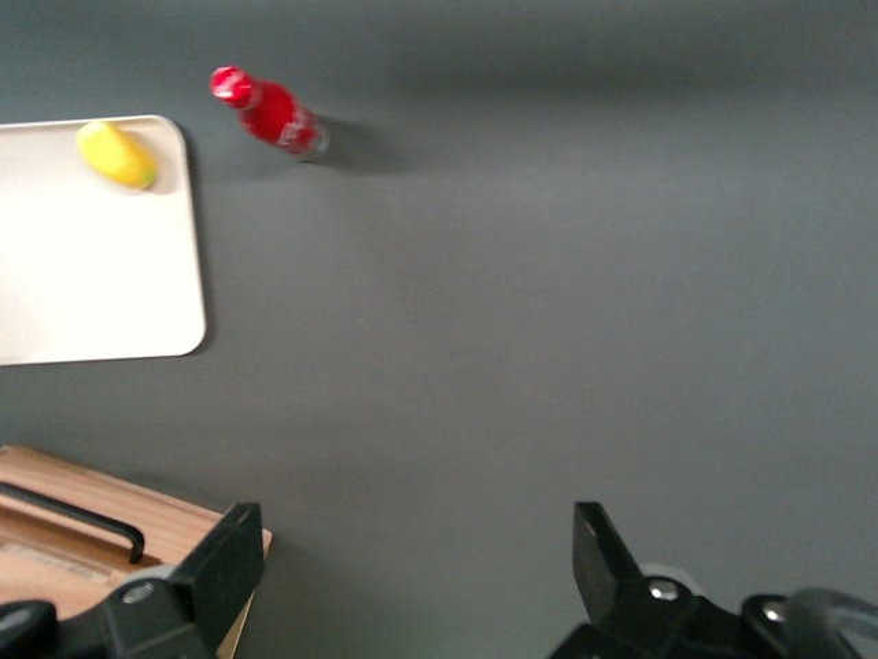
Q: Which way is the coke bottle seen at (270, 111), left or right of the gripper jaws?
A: left
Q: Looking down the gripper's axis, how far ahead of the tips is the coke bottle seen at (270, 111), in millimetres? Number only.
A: 322
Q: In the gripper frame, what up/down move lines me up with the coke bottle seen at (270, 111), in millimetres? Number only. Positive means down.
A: -200
